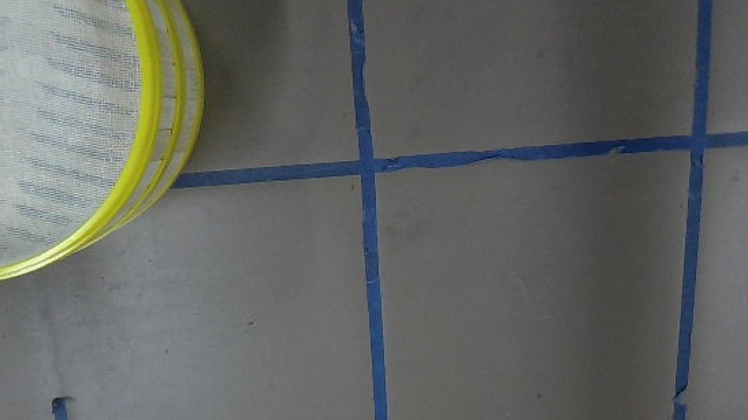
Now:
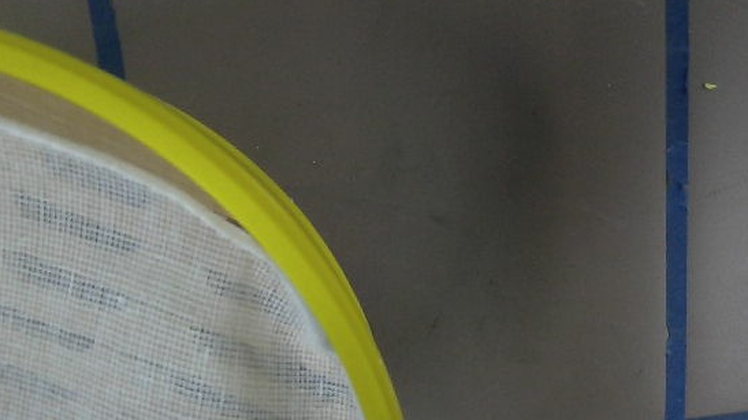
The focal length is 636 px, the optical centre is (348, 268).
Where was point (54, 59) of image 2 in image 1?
out of view
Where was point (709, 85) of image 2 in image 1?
out of view
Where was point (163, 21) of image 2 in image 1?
out of view
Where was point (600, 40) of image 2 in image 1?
out of view
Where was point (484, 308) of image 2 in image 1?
[575, 45]
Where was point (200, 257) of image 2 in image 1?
out of view
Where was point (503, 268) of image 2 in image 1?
[590, 16]
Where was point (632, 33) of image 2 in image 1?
out of view
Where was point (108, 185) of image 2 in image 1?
out of view
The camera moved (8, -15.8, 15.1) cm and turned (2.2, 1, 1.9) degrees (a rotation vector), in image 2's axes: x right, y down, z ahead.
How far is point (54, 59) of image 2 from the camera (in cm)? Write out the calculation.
In image 1: out of view, so can't triangulate
Depth by eye: about 11.7 cm
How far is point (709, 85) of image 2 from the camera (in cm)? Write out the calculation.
In image 1: out of view, so can't triangulate
Depth by eye: about 27.2 cm
